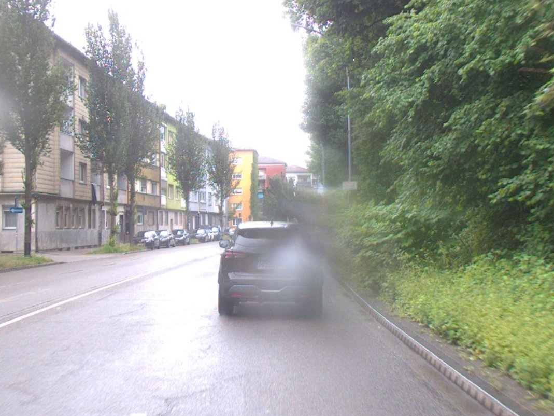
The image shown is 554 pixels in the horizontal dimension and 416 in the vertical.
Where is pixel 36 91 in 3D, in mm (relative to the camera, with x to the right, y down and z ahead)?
(-10729, -4947, 37442)

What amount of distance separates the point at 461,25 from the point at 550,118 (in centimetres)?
238

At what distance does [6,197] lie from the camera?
50173 mm

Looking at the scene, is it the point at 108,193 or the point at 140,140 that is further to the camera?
the point at 108,193

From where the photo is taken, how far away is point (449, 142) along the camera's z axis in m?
14.4

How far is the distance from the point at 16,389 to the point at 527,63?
10.9m

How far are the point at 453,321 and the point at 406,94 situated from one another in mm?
6048

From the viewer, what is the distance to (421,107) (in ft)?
49.9

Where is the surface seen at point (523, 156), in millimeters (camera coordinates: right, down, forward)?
(4260, -841, 14495)

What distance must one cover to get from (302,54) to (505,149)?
33311mm

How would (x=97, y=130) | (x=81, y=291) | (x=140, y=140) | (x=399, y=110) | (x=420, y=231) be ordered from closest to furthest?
(x=399, y=110)
(x=420, y=231)
(x=81, y=291)
(x=97, y=130)
(x=140, y=140)

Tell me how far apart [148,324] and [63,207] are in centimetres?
4462

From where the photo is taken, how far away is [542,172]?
518 inches

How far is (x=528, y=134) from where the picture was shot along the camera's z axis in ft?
44.5

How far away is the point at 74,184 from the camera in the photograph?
189 ft

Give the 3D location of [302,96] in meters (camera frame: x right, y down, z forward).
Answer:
(1.44, -6.00, 47.31)

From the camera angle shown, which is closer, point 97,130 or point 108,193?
point 97,130

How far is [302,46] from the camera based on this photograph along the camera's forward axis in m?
46.9

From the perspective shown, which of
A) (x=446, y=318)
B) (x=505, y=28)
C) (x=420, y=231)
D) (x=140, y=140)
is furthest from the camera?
(x=140, y=140)

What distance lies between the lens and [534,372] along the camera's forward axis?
24.3 ft

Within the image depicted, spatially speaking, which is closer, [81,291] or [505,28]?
[505,28]

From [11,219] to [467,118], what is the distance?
41171 mm

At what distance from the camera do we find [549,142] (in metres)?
13.1
